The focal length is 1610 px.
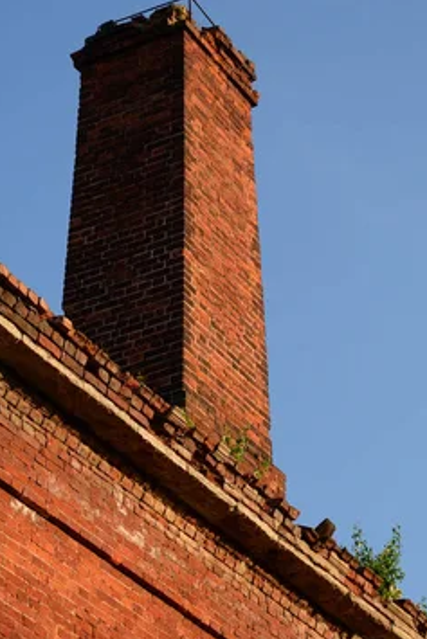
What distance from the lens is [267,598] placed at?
10.6 meters

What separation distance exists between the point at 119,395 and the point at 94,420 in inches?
9.0

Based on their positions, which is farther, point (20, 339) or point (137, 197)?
point (137, 197)

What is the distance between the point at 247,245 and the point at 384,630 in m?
4.10

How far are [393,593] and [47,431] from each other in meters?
3.56

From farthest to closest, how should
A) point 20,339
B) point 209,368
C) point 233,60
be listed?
point 233,60 > point 209,368 > point 20,339

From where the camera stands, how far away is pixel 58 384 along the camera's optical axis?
361 inches

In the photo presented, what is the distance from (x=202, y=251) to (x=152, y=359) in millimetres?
1311

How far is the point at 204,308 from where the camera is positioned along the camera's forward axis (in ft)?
42.4

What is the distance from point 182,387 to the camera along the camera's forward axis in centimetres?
1207

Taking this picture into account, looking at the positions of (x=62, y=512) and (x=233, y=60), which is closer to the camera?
(x=62, y=512)

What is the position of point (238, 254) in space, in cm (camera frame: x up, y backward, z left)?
(56, -1391, -22)

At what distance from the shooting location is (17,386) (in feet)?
29.8

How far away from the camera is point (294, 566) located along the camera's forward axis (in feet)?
35.1

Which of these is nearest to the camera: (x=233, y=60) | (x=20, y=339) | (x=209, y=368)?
(x=20, y=339)

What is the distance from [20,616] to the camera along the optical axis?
851 cm

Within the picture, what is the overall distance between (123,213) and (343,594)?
4.15 meters

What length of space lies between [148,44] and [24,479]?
691 centimetres

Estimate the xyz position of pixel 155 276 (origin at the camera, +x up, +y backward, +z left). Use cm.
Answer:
(35, -1301, 47)

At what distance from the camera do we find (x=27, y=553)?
8.73m

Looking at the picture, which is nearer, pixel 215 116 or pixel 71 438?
pixel 71 438

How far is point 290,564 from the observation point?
35.0 ft

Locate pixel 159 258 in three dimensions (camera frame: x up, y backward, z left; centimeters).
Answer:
(50, -1309, 44)
